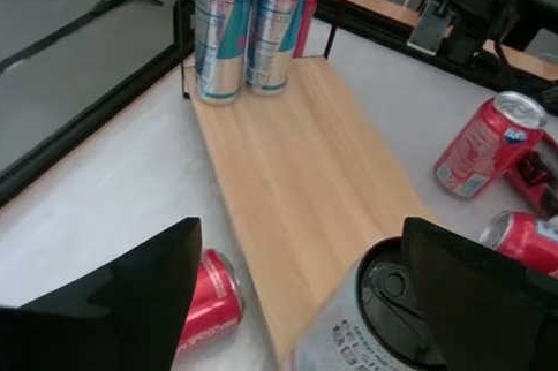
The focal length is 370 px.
sideways move needed to align with the dark-topped silver can located at 389,313? Roughly is fine.
Answer:
Right: 38 millimeters.
Along the approach direction, how far is the dark-topped silver can located at 389,313 past the fingertips? Roughly is fine.
Answer:
19 millimeters.
How much up or down, in end-effector terms, separates the jaws' aim from the dark-topped silver can located at 389,313? Roughly is fine.
Answer:
Down: 46 millimeters.
